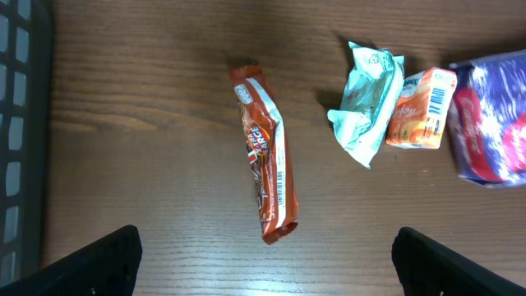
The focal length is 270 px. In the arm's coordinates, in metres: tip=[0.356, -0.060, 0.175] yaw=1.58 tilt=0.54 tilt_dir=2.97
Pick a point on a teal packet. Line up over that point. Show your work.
Teal packet: pixel (375, 81)
Spot straight below the gripper: (245, 193)
Offset right in the image ~ 0.122 m
Offset up in the image ~ 0.111 m
Image right, in the arm's axes = (cos(yaw), sin(yaw)) = (cos(1.58), sin(1.58)) = (-0.009, 1.000)
Image up, in the arm's axes = (-sin(yaw), cos(yaw)) = (-1.000, -0.009)
Move = offset right * image right + offset up * image up = 0.122 * (-0.009, 1.000) + 0.111 * (-1.000, -0.009) = (-0.112, 0.121) m
Target = tip + move = (0.356, -0.060) + (-0.112, 0.121) = (0.244, 0.061) m
Distance to move = sqrt((-0.112)**2 + 0.121**2) = 0.165 m
Lined up before moving (within 0.02 m)? 0.165 >= 0.02, so no
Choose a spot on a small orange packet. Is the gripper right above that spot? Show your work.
Small orange packet: pixel (417, 124)
Spot straight below the gripper: (245, 193)
Offset right in the image ~ 0.158 m
Offset up in the image ~ 0.069 m
Image right, in the arm's axes = (cos(yaw), sin(yaw)) = (cos(1.58), sin(1.58)) = (-0.009, 1.000)
Image up, in the arm's axes = (-sin(yaw), cos(yaw)) = (-1.000, -0.009)
Move = offset right * image right + offset up * image up = 0.158 * (-0.009, 1.000) + 0.069 * (-1.000, -0.009) = (-0.070, 0.157) m
Target = tip + move = (0.356, -0.060) + (-0.070, 0.157) = (0.286, 0.097) m
Distance to move = sqrt((-0.070)**2 + 0.157**2) = 0.172 m
Lined up (within 0.02 m)? 0.172 >= 0.02, so no
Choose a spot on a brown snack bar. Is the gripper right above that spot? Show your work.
Brown snack bar: pixel (264, 128)
Spot straight below the gripper: (245, 193)
Offset right in the image ~ 0.017 m
Offset up in the image ~ 0.064 m
Image right, in the arm's axes = (cos(yaw), sin(yaw)) = (cos(1.58), sin(1.58)) = (-0.009, 1.000)
Image up, in the arm's axes = (-sin(yaw), cos(yaw)) = (-1.000, -0.009)
Move = offset right * image right + offset up * image up = 0.017 * (-0.009, 1.000) + 0.064 * (-1.000, -0.009) = (-0.064, 0.016) m
Target = tip + move = (0.356, -0.060) + (-0.064, 0.016) = (0.292, -0.044) m
Distance to move = sqrt((-0.064)**2 + 0.016**2) = 0.066 m
Lined up (within 0.02 m)? 0.066 >= 0.02, so no
